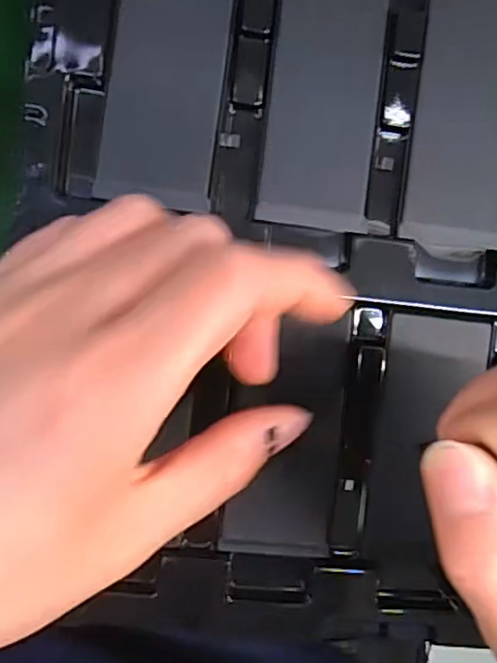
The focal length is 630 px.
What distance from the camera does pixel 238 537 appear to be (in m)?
0.248

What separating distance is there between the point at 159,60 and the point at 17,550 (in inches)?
7.01

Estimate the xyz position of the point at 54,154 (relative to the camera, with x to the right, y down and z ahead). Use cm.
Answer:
(-7.1, -6.5, 23.1)

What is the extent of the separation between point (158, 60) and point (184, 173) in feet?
0.141

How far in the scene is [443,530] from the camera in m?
0.142

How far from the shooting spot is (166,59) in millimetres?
236

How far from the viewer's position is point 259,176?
242 mm

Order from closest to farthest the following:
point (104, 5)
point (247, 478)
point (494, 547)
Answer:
point (494, 547), point (247, 478), point (104, 5)

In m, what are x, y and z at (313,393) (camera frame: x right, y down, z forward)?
(0.026, 0.025, 0.249)

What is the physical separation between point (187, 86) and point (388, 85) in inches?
3.07

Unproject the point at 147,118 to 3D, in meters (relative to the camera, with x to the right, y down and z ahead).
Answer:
(-0.038, -0.080, 0.235)

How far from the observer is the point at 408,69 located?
0.243 metres

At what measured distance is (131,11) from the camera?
0.233 m

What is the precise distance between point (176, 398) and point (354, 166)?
0.142m

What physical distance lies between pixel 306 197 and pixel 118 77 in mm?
83

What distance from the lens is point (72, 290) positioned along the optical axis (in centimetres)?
14.7

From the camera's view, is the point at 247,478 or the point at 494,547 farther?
the point at 247,478

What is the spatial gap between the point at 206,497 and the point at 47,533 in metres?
0.042

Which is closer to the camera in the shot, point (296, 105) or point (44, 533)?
point (44, 533)

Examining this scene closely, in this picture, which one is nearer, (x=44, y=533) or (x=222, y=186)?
(x=44, y=533)

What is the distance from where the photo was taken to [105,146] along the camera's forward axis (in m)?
0.234

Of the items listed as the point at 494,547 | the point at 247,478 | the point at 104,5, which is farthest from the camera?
the point at 104,5

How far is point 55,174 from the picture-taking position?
23.2 cm
